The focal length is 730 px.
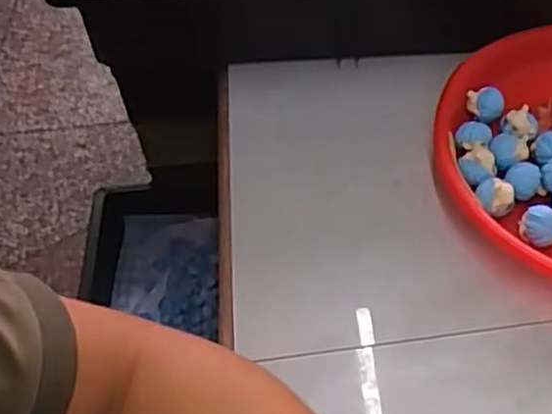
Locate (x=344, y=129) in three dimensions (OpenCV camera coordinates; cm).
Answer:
(5.6, -6.2, 57.9)

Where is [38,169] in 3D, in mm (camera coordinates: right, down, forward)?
(-454, -79, 1511)

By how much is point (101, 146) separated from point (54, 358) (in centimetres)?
122.5

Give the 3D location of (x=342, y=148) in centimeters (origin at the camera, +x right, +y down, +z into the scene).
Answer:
(5.3, -4.6, 56.8)

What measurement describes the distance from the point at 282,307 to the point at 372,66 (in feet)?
0.751

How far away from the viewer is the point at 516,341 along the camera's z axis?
45.4cm

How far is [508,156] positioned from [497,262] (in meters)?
0.084

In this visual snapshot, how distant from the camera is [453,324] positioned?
464 millimetres

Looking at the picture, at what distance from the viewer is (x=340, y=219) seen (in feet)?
1.765

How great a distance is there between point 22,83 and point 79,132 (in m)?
0.207

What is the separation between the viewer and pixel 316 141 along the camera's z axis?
57.8 centimetres

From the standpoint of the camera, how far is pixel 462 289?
18.70 inches

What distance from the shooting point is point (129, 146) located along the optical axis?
1.547 metres

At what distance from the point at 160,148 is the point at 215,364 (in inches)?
37.85

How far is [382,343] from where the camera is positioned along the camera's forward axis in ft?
1.523

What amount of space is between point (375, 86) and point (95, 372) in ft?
1.064

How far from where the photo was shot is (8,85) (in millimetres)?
1678

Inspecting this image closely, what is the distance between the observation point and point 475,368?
449 millimetres
